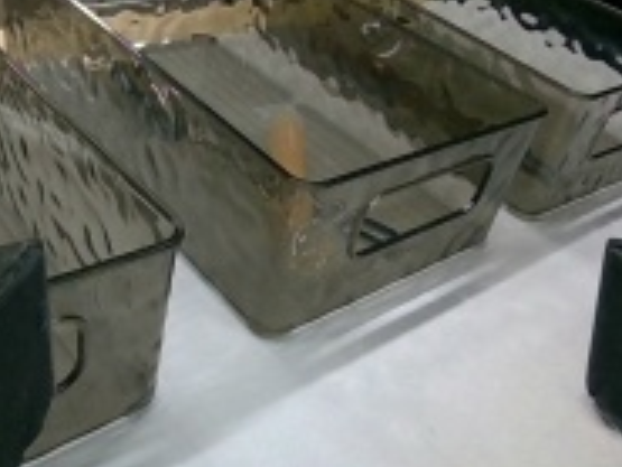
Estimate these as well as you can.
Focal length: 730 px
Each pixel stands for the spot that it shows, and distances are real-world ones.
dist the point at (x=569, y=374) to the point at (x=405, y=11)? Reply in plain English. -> Roughly 22.6 centimetres.
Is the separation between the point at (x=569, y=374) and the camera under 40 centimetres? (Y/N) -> Y
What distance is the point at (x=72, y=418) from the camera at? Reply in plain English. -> Maybe 22.7 centimetres.
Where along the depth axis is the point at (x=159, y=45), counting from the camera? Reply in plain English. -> About 48.7 centimetres.
